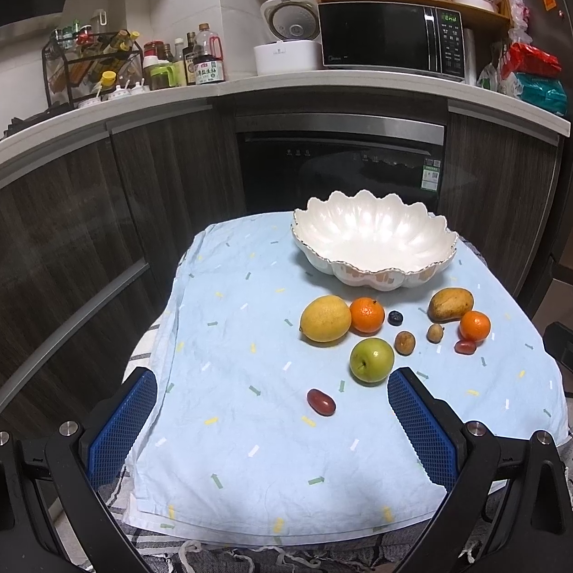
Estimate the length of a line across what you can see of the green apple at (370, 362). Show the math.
Physical span ≈ 5.0 cm
Endpoints: (362, 383), (380, 338)
Span in pixels = √((380 − 362)² + (383 − 338)²) = 48 px
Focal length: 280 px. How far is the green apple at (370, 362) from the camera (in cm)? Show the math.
Distance = focal length × physical span / span in pixels = 280 × 5.0 / 48 = 29.2 cm
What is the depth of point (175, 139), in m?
0.62
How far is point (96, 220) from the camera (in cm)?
49.7
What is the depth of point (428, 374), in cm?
28.1
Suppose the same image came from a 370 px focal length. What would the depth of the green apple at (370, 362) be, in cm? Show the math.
Distance = focal length × physical span / span in pixels = 370 × 5.0 / 48 = 38.5 cm
